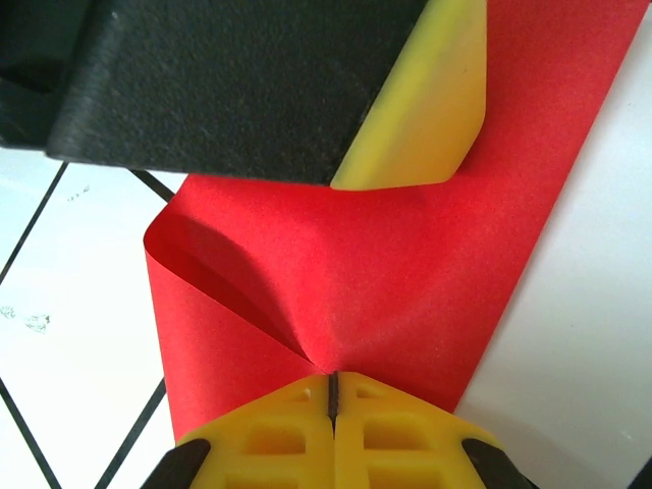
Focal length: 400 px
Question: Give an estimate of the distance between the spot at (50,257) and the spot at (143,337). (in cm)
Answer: roughly 6.2 centimetres

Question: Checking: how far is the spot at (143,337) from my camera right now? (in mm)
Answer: roughly 128 millimetres

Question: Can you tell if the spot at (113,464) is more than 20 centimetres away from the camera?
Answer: nope

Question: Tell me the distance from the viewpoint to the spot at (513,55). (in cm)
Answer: roughly 9.0 centimetres

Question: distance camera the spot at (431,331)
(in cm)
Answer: roughly 8.9 centimetres

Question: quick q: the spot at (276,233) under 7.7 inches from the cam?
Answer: yep

